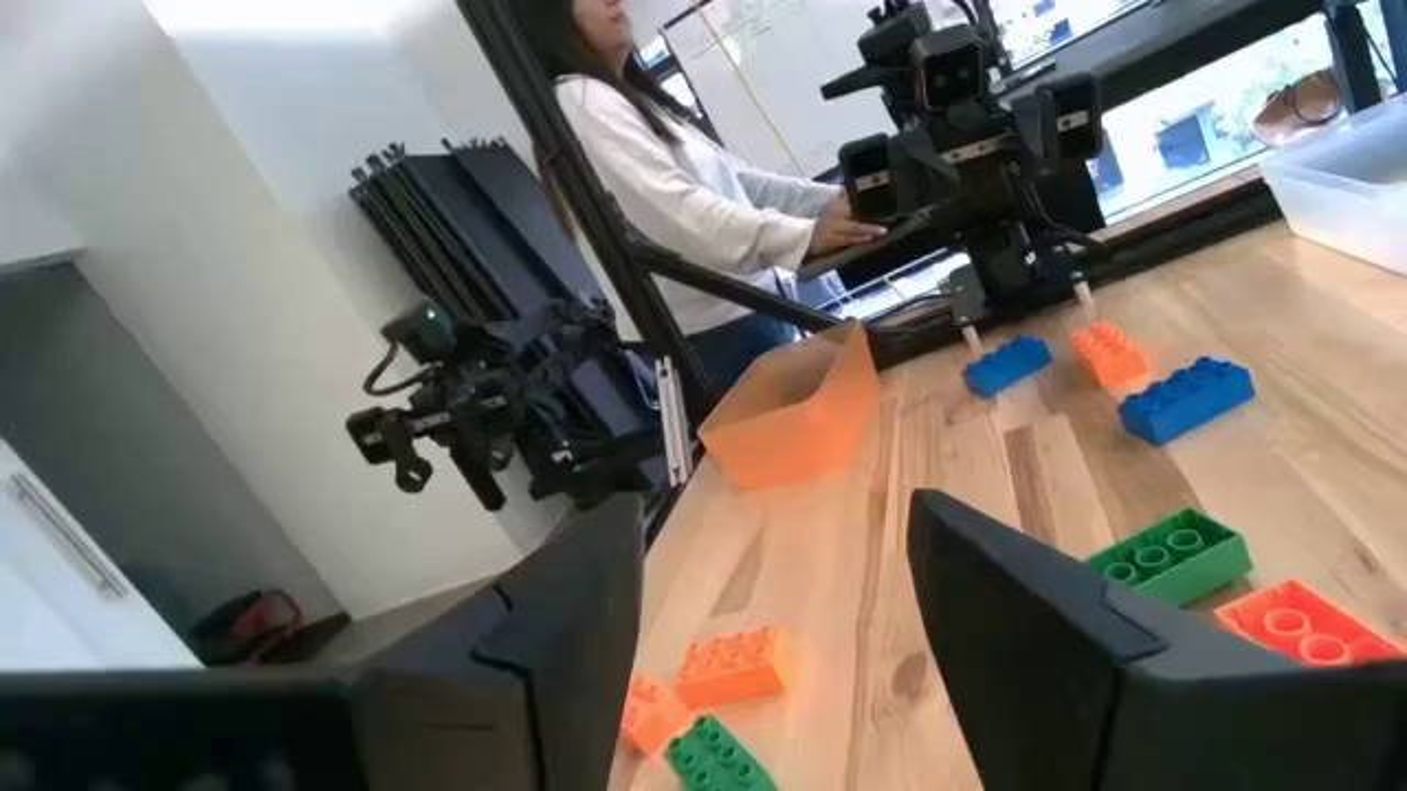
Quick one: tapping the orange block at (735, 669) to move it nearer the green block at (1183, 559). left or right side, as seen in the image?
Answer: Left
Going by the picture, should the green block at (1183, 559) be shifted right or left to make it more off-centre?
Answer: Right
